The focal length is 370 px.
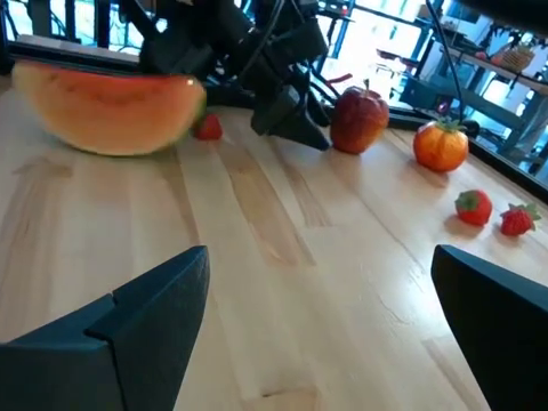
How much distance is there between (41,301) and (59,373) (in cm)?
19.5

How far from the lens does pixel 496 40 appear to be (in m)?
3.324

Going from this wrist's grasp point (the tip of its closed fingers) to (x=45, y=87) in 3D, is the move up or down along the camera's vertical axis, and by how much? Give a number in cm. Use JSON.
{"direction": "up", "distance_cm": 11.8}

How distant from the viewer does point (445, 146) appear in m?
0.514

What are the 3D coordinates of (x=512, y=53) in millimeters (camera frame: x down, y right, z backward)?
(-1338, 2089, -3146)

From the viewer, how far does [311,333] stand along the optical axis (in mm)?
237

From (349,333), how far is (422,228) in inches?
7.35

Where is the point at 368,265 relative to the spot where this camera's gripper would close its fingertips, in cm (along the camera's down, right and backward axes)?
(3.2, 6.1, -20.2)

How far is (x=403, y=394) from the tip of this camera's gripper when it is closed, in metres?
0.152

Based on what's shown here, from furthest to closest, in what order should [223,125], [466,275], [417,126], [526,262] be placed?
1. [417,126]
2. [223,125]
3. [526,262]
4. [466,275]

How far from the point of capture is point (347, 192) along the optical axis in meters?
0.412

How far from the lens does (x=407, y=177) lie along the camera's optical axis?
49.0 centimetres

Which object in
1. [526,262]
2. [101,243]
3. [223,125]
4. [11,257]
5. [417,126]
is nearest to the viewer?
[11,257]

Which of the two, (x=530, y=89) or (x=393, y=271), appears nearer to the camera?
(x=393, y=271)

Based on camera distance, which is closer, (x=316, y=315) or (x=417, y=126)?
(x=316, y=315)

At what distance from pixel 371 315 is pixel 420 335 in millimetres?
36

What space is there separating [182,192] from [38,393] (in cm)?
29.5

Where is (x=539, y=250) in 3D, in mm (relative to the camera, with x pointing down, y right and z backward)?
(52, 306, -411)

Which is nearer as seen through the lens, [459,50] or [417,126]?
[417,126]

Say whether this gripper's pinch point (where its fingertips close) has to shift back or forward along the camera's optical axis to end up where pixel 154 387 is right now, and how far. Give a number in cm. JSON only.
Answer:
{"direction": "back", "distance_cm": 3.4}

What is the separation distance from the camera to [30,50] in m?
0.472

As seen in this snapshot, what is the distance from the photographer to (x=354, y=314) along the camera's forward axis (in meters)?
0.259

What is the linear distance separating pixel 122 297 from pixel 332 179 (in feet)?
1.221

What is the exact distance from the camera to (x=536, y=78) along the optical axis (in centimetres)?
308.2

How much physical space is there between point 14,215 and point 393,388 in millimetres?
269

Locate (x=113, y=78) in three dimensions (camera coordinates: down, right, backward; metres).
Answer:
(-0.112, -0.140, -0.338)

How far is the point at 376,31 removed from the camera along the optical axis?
404.4cm
